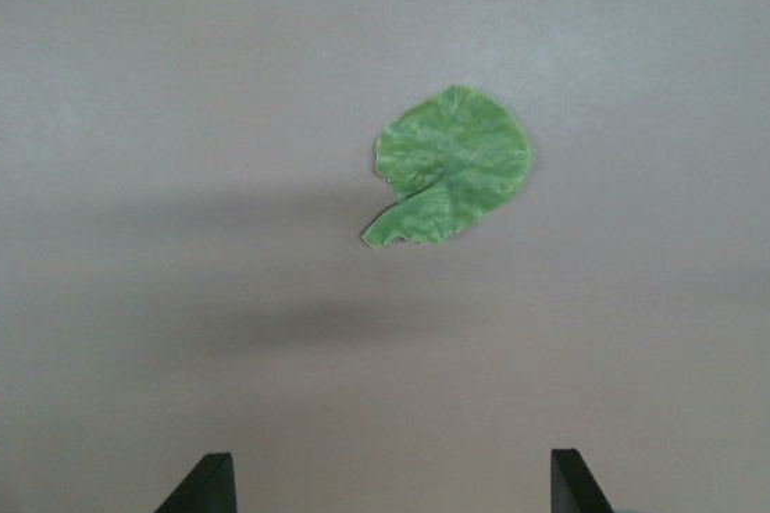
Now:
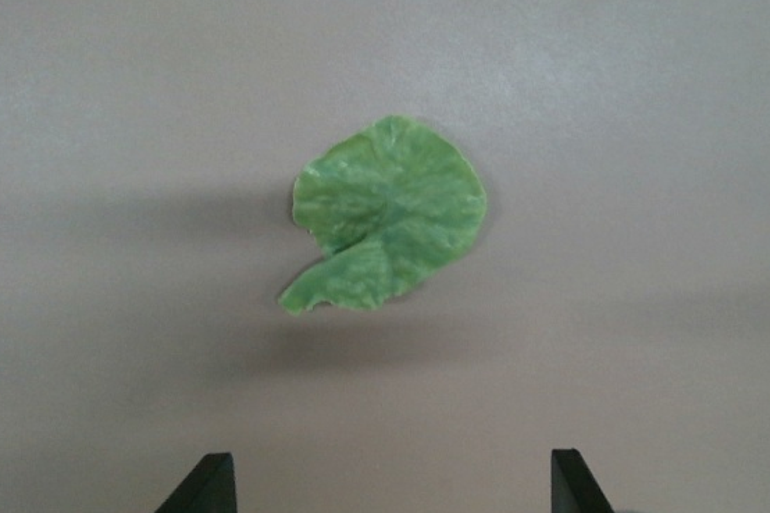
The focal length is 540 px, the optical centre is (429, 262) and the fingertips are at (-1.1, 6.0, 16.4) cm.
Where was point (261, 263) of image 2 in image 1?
[347, 208]
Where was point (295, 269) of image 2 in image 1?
[375, 211]
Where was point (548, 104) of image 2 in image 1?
[581, 75]
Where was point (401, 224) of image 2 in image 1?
[461, 174]
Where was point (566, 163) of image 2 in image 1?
[595, 123]
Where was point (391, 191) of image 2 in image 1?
[453, 147]
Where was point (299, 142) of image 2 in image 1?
[378, 109]
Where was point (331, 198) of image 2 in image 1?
[405, 153]
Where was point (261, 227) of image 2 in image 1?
[348, 178]
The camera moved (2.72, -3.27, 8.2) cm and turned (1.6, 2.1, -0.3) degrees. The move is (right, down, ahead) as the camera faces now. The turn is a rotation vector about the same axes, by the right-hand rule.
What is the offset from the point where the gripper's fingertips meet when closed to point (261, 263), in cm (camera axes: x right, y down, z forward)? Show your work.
Same point in image 1: (347, 208)
Lens distortion: small
Corrected for the turn = (347, 208) rotated by (-1.6, -2.1, 0.3) degrees = (327, 222)
Disparity in x = 327 − 261 = 66 px
Pixels from centre = 327 − 429 = -102 px
Depth = (focal length × move right − pixels from centre × move ahead) / disparity = (540 × 2.72 − (-102) × 8.2) / 66 = (1468.8 − (-836.4)) / 66 = 2305.2 / 66 = 34.9 cm
Right of the camera = (x − centre x) × depth / focal length = (261 − 429) × 34.9 / 540 = -10.9 cm
Down from the camera = (y − centre y) × depth / focal length = (263 − 262) × 34.9 / 540 = 0.1 cm
From the fingertips = (right, down, depth) − fingertips = (-10.9, 0.1, 34.9) − (-1.1, 6.0, 16.4) = (-9.8, -5.9, 18.5) cm
Between the fingers? no
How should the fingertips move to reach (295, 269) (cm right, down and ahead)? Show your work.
Same point in image 1: (375, 211)
Lens distortion: small
Corrected for the turn = (375, 211) rotated by (-1.6, -2.1, 0.3) degrees = (355, 226)
Disparity in x = 355 − 295 = 60 px
Pixels from centre = 355 − 429 = -74 px
Depth = (focal length × move right − pixels from centre × move ahead) / disparity = (540 × 2.72 − (-74) × 8.2) / 60 = (1468.8 − (-606.8)) / 60 = 2075.6 / 60 = 34.6 cm
Right of the camera = (x − centre x) × depth / focal length = (295 − 429) × 34.6 / 540 = -8.6 cm
Down from the camera = (y − centre y) × depth / focal length = (269 − 262) × 34.6 / 540 = 0.4 cm
From the fingertips = (right, down, depth) − fingertips = (-8.6, 0.4, 34.6) − (-1.1, 6.0, 16.4) = (-7.5, -5.6, 18.2) cm
Between the fingers? no
